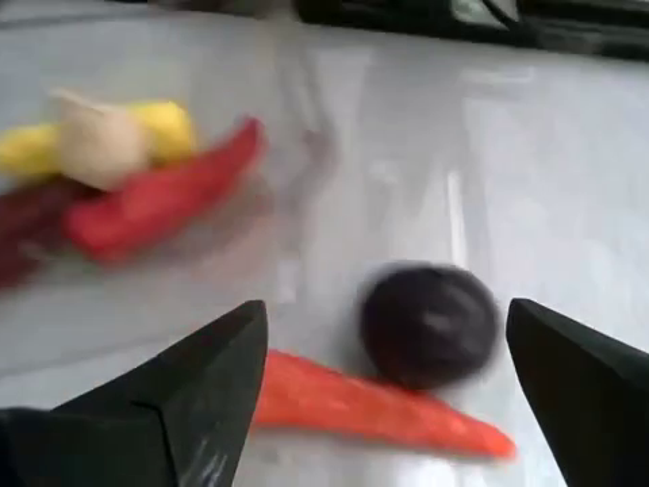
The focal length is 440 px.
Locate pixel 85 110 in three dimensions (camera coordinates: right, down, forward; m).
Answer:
(-0.123, -0.069, 0.231)

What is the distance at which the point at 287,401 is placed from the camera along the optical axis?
7.04 inches

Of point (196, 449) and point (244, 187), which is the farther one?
point (244, 187)

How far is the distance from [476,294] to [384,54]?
23.9cm

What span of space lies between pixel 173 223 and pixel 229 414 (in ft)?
0.571

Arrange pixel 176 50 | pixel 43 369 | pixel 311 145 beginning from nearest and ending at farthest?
pixel 43 369, pixel 311 145, pixel 176 50

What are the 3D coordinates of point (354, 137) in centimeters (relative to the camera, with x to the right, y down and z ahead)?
(2.1, -7.2, 29.5)

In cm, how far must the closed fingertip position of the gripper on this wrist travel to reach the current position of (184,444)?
5.7

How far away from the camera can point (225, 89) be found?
0.319 meters

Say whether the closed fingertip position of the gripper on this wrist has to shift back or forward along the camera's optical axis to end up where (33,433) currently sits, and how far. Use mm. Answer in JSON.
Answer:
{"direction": "back", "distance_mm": 69}

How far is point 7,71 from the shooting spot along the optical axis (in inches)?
12.91

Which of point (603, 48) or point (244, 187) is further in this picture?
point (603, 48)

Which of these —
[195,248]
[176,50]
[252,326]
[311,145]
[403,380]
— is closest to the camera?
[252,326]

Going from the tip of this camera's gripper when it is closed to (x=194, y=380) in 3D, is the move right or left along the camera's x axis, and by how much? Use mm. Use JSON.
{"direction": "left", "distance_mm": 36}

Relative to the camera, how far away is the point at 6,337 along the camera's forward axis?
0.220 meters

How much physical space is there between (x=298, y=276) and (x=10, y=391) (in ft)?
0.473

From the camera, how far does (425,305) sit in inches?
6.92

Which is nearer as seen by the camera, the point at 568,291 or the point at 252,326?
the point at 252,326

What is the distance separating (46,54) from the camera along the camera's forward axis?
33.8 cm

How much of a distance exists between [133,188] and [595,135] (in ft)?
0.987

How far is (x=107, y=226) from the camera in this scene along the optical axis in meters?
0.217

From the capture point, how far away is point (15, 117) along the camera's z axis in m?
0.303

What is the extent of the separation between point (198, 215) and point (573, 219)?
0.741 feet

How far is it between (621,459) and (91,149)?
0.247 metres

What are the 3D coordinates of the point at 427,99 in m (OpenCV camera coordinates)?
(0.076, -0.105, 0.316)

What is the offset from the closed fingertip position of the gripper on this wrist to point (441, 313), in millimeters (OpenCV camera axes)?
(31, 8, 65)

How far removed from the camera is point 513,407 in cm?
20.1
